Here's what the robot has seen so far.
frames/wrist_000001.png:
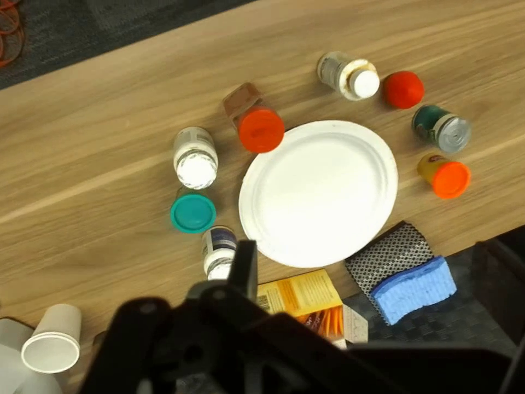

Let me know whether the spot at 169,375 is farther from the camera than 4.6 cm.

Yes

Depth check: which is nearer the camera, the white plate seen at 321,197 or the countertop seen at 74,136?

The countertop

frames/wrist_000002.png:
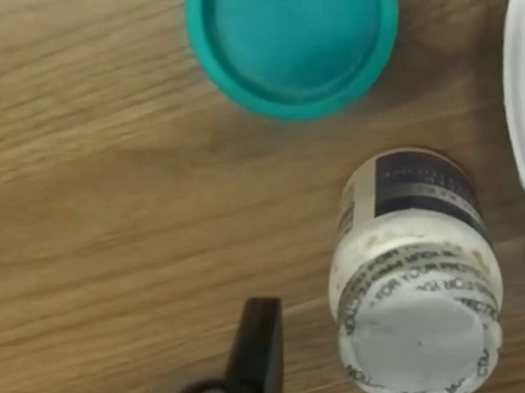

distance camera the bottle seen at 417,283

Around 16.6 cm

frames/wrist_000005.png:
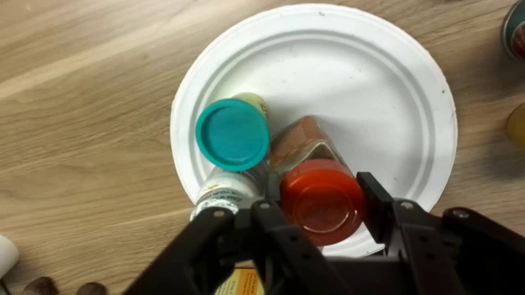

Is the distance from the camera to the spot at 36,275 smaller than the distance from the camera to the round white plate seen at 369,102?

No

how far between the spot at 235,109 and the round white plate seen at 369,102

Around 10.5 cm

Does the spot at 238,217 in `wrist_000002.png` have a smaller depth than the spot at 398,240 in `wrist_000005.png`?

No

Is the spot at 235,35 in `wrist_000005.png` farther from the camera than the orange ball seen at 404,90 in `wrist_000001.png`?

No

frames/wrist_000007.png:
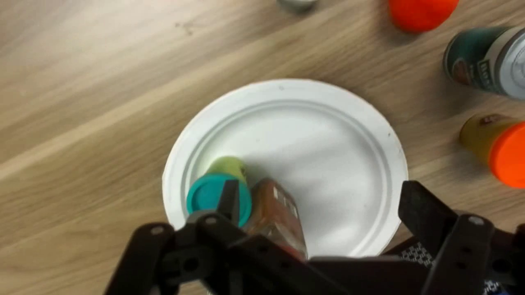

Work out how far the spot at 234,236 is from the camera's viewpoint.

Around 10.2 cm

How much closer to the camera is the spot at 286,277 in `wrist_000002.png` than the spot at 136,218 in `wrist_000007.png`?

4.0 cm

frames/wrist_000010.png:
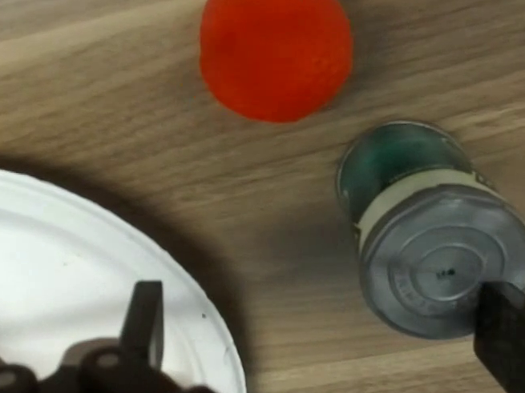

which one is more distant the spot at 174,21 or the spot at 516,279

The spot at 174,21

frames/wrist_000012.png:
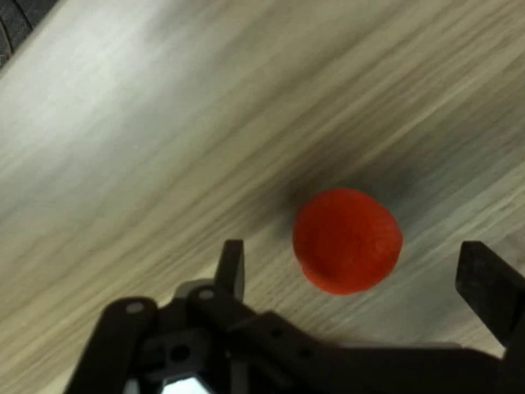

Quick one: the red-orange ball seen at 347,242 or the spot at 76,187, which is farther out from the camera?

The spot at 76,187

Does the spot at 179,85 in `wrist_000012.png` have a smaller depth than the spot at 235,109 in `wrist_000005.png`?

Yes

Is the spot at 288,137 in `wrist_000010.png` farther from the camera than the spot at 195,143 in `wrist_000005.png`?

No

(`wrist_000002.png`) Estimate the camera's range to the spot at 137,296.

Around 27.8 cm

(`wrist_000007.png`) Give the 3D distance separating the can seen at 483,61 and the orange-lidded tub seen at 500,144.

Around 6.2 cm

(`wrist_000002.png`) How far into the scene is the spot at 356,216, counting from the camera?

Around 20.0 cm

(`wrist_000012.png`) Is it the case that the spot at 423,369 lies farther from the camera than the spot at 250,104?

No

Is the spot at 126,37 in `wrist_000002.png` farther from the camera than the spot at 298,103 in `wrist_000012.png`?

Yes

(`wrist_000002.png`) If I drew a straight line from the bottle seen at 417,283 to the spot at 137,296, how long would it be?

Around 14.0 cm

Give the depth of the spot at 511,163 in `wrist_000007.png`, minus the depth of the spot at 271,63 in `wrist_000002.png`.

3.5 cm

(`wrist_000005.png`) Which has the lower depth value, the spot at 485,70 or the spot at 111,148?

The spot at 485,70

